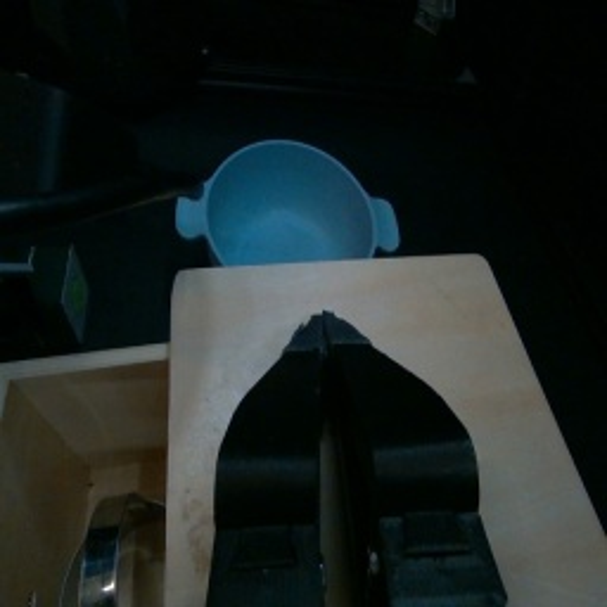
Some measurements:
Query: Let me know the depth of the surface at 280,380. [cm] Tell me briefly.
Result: About 9.9cm from the camera.
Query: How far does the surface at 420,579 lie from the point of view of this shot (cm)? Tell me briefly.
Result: Approximately 6.4cm.
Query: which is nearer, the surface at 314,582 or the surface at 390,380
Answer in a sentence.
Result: The closer one is the surface at 314,582.
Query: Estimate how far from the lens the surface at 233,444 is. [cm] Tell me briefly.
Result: 7.5cm, roughly.
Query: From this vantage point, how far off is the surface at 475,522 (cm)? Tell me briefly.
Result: 7.0cm from the camera.
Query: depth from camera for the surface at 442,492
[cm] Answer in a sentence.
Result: It's about 7.1cm away.
